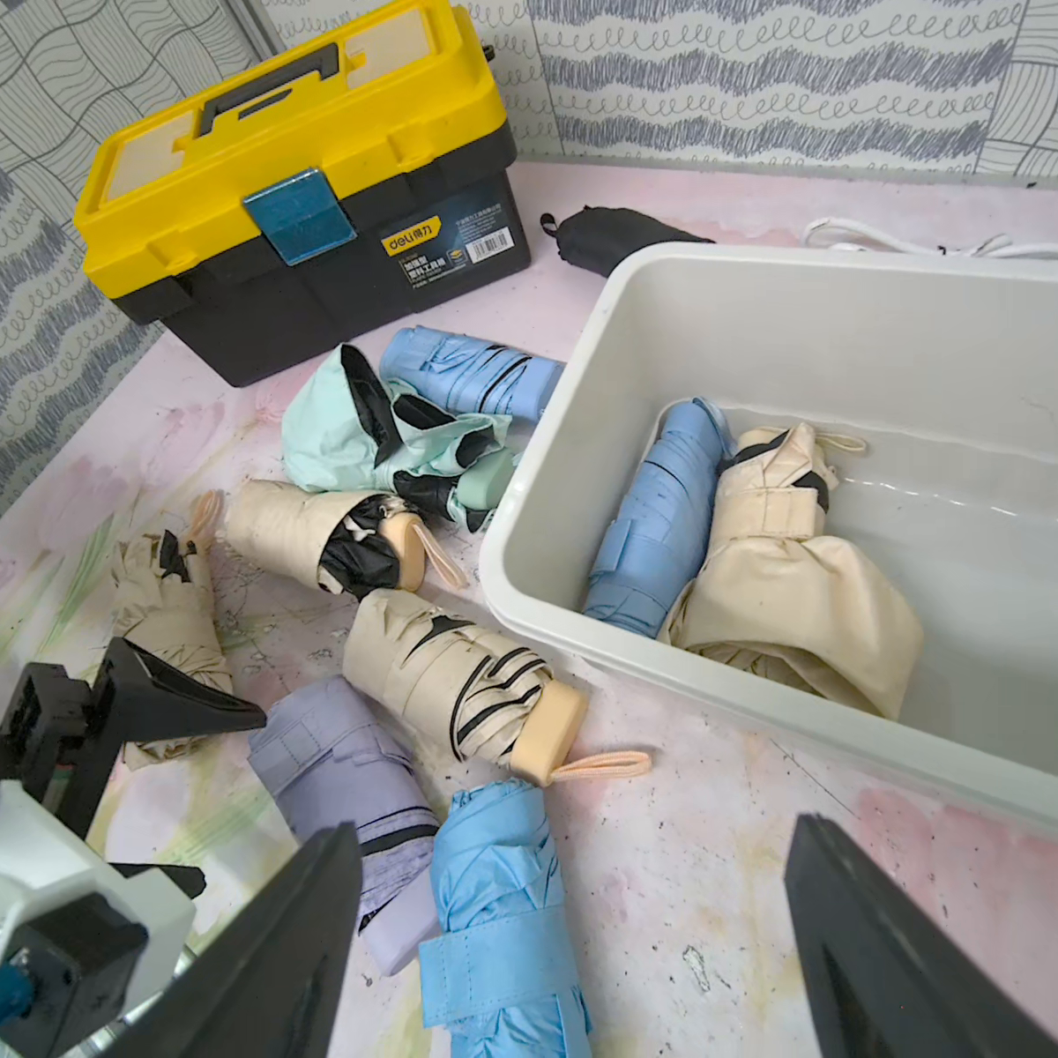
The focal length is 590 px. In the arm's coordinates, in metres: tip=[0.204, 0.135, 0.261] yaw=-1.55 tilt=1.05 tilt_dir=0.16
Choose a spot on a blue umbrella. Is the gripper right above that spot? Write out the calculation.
Blue umbrella: at (501, 986)
Where the gripper would land: (682, 905)
Gap right in the picture ≈ -0.077 m
Gap up in the picture ≈ -0.029 m
Picture right, in the arm's axes = (cos(yaw), sin(yaw)) = (cos(-1.55), sin(-1.55)) = (0.021, -1.000)
Picture up, in the arm's axes = (-sin(yaw), cos(yaw)) = (1.000, 0.021)
Move = gap right · picture right + gap up · picture up = -0.077 · (0.021, -1.000) + (-0.029) · (1.000, 0.021) = (-0.031, 0.076) m
New position = tip + move = (0.204, 0.135) + (-0.031, 0.076) = (0.173, 0.211) m
Length of the move = √((-0.031)² + 0.076²) = 0.082 m
Lined up (within 0.02 m)? 0.082 ≥ 0.02, so no
